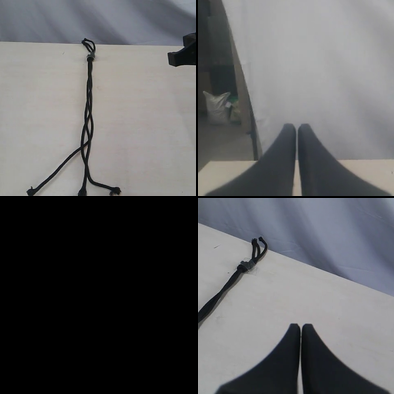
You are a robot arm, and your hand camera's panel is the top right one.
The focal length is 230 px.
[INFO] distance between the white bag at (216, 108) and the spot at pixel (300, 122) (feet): 8.3
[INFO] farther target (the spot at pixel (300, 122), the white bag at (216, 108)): white bag at (216, 108)
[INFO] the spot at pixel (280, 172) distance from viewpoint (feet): 0.2
